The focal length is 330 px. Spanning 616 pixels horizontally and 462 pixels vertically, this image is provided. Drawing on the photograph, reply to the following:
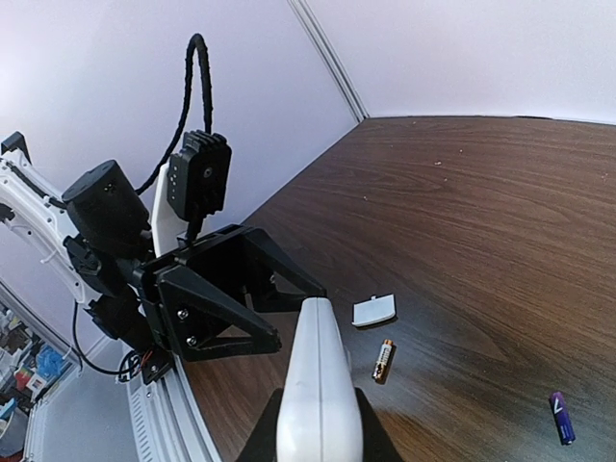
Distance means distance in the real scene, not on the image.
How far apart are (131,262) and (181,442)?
25.6cm

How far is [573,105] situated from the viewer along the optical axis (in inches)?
16.17

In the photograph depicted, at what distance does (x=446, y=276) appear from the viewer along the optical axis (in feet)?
1.13

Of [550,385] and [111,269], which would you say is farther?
[111,269]

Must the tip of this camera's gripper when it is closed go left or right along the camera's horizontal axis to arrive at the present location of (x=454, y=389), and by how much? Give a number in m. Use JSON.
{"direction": "right", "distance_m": 0.123}

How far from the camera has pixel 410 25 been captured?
57.2 cm

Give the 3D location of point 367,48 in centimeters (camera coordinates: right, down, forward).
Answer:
(13.3, -44.2, 71.1)

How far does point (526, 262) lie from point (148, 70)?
0.76 m

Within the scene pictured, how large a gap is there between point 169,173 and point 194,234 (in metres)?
0.05

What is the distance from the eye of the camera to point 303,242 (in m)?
0.55

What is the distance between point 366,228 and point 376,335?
193 mm

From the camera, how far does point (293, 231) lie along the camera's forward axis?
1.944ft

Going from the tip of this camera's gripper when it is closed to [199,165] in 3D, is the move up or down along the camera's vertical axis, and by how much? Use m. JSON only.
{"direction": "up", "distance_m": 0.093}

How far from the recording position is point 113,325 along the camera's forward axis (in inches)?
17.59

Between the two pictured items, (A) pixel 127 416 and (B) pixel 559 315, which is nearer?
(B) pixel 559 315

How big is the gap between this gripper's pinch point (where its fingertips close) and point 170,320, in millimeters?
131

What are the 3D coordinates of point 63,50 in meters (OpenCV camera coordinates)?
(-0.528, -0.378, 0.476)

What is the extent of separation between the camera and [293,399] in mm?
61

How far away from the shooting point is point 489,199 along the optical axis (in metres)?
0.39

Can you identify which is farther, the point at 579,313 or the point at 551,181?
the point at 551,181

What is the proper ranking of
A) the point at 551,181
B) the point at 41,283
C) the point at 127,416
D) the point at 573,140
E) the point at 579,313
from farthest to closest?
the point at 41,283 > the point at 127,416 > the point at 573,140 > the point at 551,181 > the point at 579,313

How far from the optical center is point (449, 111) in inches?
26.11

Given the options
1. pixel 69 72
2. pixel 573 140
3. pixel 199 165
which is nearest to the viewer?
pixel 199 165

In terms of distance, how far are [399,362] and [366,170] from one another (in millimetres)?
412

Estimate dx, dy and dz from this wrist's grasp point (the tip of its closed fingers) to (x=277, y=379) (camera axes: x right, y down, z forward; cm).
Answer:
(-4.3, 12.1, 26.0)

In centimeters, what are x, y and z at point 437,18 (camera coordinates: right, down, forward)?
(24.3, -41.1, 51.5)

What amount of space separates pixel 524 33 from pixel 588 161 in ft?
0.81
